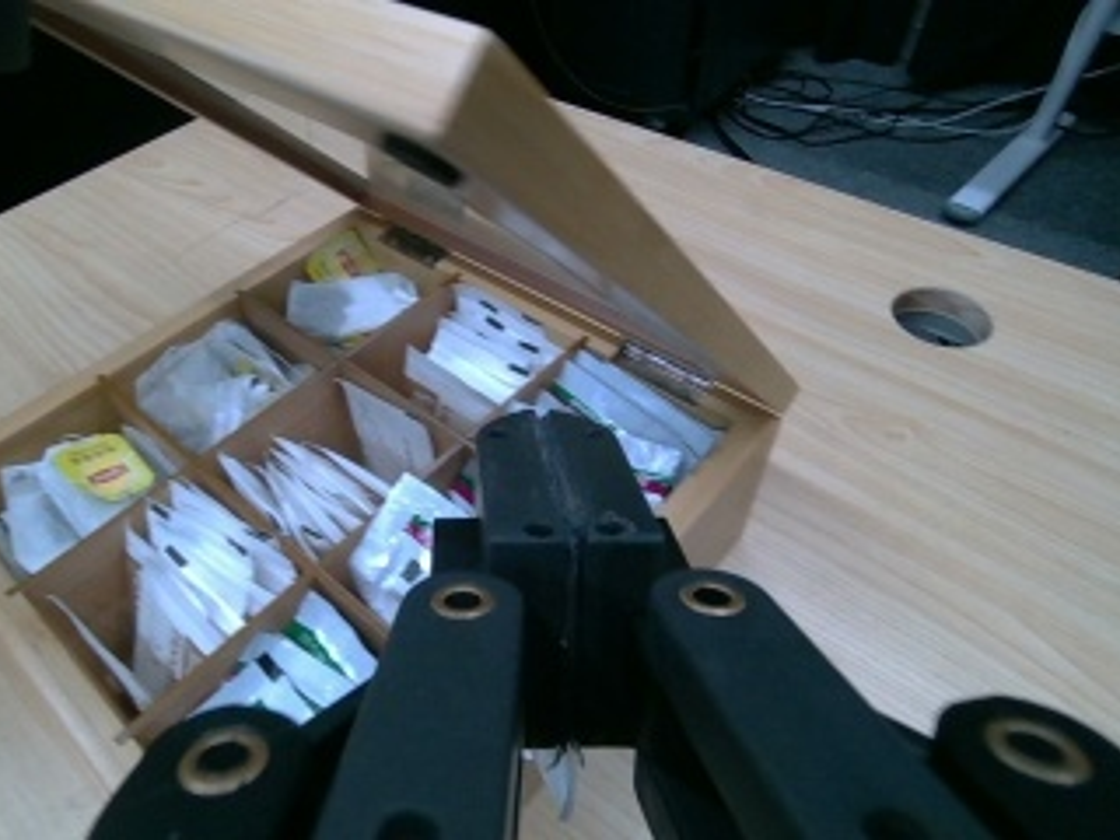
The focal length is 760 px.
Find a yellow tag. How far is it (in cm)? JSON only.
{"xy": [96, 460], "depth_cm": 29.1}
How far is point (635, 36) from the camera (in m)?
1.63
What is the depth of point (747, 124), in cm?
188.0
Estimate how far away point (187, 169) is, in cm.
56.4
